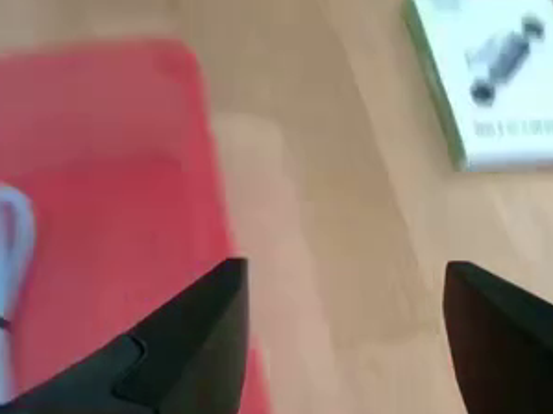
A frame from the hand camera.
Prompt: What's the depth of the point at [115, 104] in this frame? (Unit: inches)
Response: 10.5 inches

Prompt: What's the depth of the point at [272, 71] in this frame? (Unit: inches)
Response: 12.9 inches

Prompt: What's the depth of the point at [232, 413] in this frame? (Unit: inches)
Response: 3.6 inches

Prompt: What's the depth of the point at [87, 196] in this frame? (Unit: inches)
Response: 11.1 inches

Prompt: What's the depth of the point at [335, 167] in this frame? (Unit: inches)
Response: 11.7 inches

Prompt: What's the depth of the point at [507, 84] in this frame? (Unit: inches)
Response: 12.3 inches

